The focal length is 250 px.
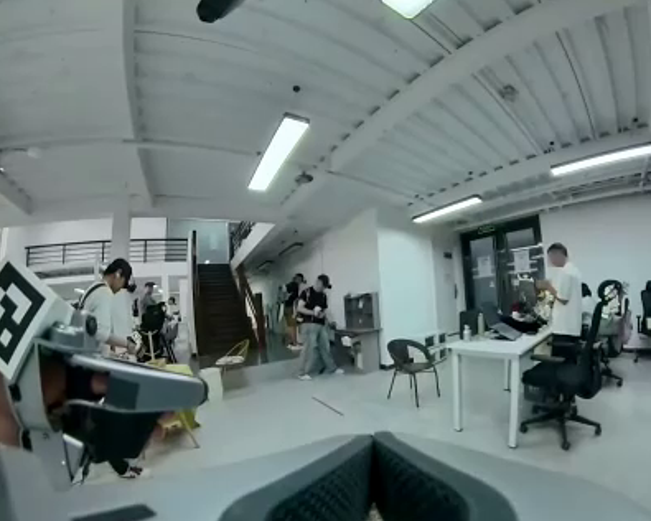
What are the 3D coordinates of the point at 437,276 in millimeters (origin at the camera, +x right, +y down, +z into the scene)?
(2233, 266, 4658)

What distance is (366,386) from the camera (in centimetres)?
294.9

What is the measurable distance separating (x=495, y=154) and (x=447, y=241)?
2.67 m

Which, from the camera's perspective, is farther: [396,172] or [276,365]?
[276,365]

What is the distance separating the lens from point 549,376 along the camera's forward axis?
3.895 ft

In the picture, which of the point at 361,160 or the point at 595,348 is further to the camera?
the point at 361,160

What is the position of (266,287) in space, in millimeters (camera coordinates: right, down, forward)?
(-1673, 732, 7013)

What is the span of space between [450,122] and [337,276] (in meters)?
3.25

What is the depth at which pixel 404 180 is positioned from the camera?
139.20 inches

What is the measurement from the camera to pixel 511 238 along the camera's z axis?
4.19 metres

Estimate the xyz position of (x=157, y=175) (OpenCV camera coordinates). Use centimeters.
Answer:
(-211.0, -111.0, 294.8)

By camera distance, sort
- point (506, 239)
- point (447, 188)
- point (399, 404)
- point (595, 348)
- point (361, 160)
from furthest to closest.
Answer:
point (506, 239)
point (447, 188)
point (361, 160)
point (399, 404)
point (595, 348)

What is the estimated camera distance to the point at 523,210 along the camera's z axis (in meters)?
3.65

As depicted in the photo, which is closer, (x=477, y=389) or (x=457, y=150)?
(x=477, y=389)

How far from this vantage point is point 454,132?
2390mm

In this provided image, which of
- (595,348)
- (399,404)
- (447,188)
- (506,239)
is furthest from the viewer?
(506,239)

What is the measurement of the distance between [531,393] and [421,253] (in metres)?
3.17

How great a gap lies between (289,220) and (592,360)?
443.9 centimetres

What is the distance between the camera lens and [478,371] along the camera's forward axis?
9.326 feet

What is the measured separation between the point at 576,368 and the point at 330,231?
4521 millimetres

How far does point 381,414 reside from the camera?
2.09m

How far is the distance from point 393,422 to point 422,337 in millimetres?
2050

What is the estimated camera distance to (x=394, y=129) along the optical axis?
2.44 metres
